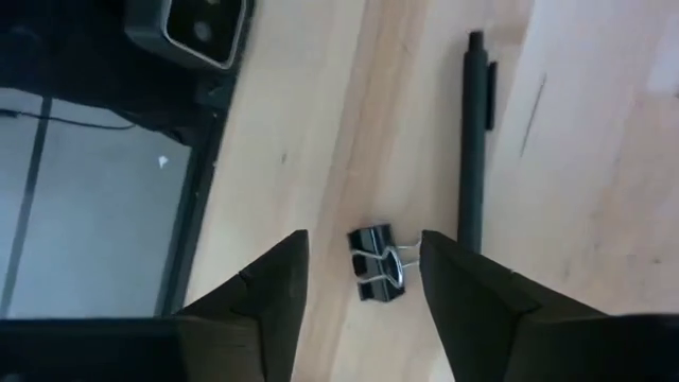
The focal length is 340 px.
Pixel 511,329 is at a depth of 6 cm.
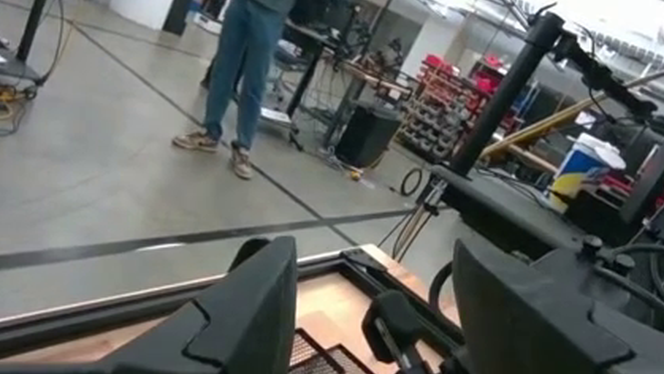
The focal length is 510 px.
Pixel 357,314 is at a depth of 71 cm.
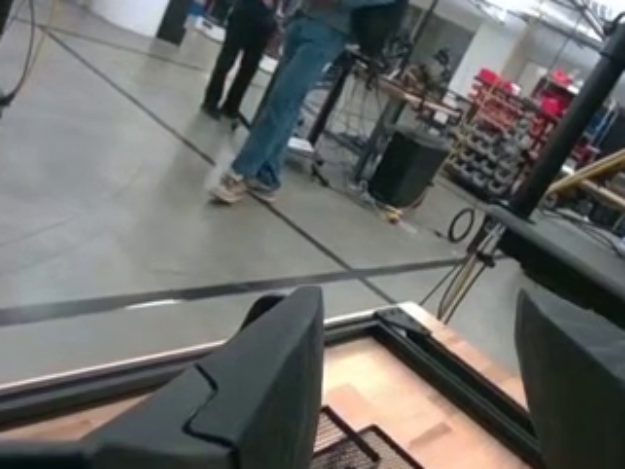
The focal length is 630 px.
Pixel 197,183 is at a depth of 335 cm.
